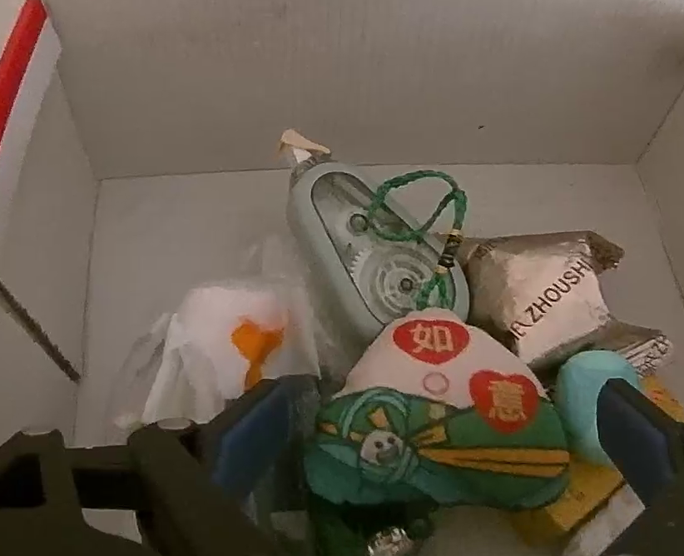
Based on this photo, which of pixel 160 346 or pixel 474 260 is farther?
pixel 474 260

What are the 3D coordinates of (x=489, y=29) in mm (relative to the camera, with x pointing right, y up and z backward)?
(55, 95, -220)

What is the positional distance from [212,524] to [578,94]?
240 mm

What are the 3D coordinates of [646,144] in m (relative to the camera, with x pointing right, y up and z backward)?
(0.150, 0.066, -0.279)

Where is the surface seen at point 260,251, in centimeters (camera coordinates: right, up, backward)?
(-3.4, 1.1, -26.2)

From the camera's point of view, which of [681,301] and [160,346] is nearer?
[160,346]

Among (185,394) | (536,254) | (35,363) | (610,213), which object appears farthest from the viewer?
(610,213)

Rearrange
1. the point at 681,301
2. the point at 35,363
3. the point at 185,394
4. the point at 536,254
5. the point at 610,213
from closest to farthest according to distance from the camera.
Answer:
the point at 185,394, the point at 35,363, the point at 536,254, the point at 681,301, the point at 610,213

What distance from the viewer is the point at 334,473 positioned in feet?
0.545

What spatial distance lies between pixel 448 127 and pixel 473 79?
29mm

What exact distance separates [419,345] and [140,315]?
0.126 meters

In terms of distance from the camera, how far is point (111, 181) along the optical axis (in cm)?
27.5

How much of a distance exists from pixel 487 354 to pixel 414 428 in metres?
0.032

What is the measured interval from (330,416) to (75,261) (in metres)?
0.131

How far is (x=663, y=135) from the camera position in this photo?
10.46 inches

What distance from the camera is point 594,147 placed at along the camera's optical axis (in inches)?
11.07

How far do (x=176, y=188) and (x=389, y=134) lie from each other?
0.326ft

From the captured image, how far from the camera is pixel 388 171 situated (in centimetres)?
28.5

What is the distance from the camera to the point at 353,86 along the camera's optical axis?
244 millimetres

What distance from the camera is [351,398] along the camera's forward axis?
17.2 cm

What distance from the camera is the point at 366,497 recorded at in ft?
0.541

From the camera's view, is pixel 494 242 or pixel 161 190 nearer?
pixel 494 242

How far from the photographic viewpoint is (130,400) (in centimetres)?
16.7
